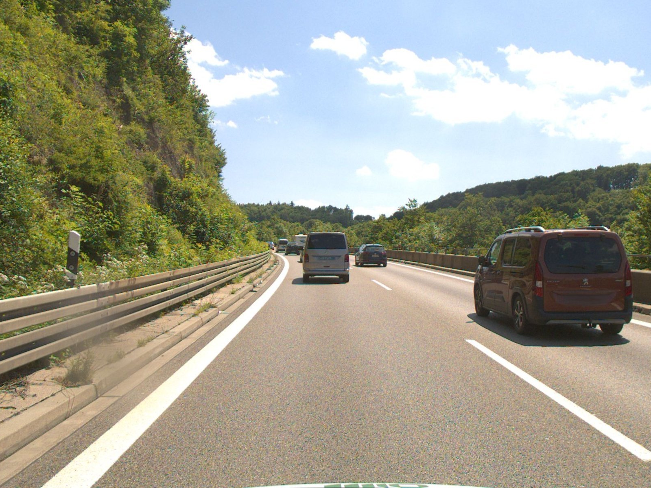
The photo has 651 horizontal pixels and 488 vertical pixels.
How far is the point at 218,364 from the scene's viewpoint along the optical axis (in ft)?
27.5

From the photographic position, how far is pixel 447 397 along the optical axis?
265 inches

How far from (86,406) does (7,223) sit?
6.07 m

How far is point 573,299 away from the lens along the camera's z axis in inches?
402

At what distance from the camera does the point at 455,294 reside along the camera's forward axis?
2113cm

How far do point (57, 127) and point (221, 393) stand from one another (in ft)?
39.2

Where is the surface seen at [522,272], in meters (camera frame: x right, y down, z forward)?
(3.47, 0.48, 11.52)

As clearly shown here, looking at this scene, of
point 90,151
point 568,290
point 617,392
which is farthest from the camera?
point 90,151

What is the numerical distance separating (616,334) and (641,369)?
3.22 metres

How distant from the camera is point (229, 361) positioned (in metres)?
8.79

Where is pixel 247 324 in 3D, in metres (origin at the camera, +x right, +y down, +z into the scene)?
(-1.48, 1.47, 12.66)

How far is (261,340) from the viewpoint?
34.2ft

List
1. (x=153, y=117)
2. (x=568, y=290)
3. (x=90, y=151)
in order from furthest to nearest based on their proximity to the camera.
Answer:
(x=153, y=117), (x=90, y=151), (x=568, y=290)

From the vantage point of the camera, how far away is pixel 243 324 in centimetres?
1270

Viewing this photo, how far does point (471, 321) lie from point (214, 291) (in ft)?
26.4

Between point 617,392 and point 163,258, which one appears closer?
point 617,392

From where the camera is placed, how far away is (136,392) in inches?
268

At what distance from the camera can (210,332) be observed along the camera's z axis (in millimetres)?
11509

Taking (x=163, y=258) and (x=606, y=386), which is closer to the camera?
(x=606, y=386)

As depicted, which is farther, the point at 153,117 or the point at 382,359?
the point at 153,117

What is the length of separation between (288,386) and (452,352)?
10.4 feet

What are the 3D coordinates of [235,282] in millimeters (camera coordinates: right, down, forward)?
(-3090, 1267, 22632)

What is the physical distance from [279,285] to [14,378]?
59.2ft
